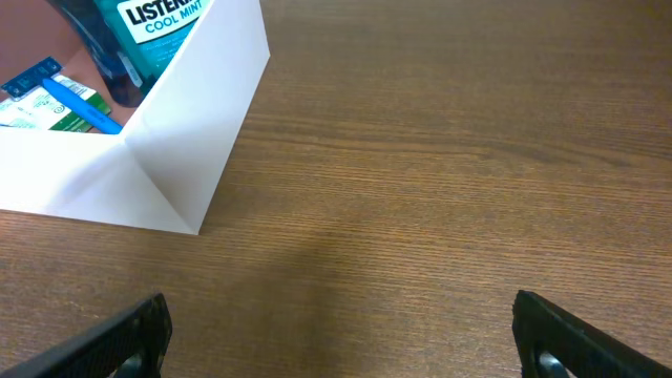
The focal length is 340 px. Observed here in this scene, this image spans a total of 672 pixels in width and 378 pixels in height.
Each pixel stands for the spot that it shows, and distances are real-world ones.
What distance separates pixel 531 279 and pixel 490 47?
9.00 inches

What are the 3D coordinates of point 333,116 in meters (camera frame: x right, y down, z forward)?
(0.000, -0.058, 0.276)

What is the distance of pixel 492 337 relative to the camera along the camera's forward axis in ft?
0.59

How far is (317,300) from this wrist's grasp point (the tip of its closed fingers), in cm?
10.3

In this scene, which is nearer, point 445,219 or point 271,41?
point 445,219

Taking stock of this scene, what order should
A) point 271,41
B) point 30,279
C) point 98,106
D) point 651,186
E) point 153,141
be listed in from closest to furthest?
point 153,141 < point 30,279 < point 651,186 < point 98,106 < point 271,41

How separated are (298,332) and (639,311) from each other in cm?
18.8

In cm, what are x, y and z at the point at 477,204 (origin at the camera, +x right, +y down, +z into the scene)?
(9.6, 1.1, 22.6)

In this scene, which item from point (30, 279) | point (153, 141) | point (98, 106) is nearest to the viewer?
point (153, 141)

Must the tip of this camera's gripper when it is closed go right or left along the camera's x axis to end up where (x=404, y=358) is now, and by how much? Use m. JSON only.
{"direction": "right", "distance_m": 0.037}

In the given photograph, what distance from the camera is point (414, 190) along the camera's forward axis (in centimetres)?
23.3

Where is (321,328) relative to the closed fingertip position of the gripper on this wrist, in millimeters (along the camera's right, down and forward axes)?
(-6, 41, 90)

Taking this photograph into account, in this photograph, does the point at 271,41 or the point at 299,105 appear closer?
the point at 299,105

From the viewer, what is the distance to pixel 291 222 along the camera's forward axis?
222mm

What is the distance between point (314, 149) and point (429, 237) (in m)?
0.10

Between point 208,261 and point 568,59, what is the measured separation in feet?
1.15

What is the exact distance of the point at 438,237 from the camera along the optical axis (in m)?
0.21

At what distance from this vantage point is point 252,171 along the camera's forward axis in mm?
246

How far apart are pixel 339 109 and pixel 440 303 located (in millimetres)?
166

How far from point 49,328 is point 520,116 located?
347 millimetres

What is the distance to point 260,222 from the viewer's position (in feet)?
0.73

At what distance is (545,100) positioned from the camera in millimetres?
281

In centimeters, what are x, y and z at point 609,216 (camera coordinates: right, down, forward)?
(17.9, 1.9, 21.9)

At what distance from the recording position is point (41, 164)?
16.6 cm

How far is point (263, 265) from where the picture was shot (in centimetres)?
20.6

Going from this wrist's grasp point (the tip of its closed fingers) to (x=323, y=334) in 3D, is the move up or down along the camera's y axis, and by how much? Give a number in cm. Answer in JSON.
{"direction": "down", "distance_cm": 4.4}

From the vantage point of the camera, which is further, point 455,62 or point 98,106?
point 455,62
